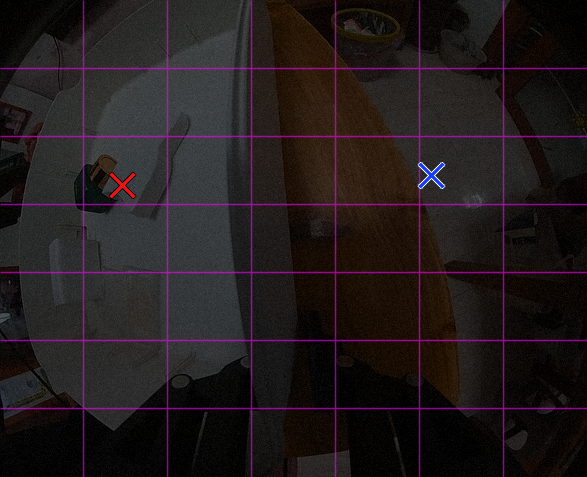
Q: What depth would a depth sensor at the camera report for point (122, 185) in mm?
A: 123 millimeters
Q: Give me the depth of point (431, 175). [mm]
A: 711 millimeters
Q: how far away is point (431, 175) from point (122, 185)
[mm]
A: 911 millimeters
